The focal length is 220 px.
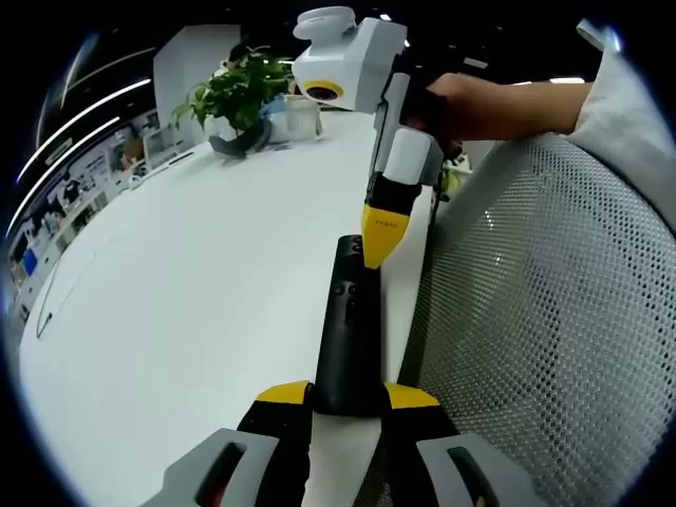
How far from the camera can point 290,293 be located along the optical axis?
0.173 m

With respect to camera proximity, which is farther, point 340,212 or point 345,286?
point 340,212

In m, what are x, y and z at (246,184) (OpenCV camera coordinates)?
(-0.177, -0.152, 0.335)

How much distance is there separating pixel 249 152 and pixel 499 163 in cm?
56.5

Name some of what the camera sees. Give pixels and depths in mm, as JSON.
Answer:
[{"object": "pale container", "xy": [300, 113], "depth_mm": 469}, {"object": "white table", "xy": [189, 295], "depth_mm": 169}, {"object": "long black remote control", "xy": [350, 329], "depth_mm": 131}, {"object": "potted green plant", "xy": [238, 96], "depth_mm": 398}]

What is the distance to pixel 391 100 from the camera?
9.8 cm

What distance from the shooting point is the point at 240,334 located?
0.146 meters

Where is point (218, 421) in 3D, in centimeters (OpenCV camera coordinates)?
(-8.3, 9.4, 9.9)

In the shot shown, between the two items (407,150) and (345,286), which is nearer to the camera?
(407,150)

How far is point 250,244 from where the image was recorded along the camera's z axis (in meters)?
0.217

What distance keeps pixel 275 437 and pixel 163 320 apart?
6.58 inches

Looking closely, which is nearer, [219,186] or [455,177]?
[219,186]

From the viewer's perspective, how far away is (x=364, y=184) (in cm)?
31.5

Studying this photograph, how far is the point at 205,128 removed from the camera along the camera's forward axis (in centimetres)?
46.2

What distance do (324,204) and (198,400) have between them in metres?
0.250

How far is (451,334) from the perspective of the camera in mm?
145

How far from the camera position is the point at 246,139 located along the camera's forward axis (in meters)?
0.481

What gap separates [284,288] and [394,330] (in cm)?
9.2
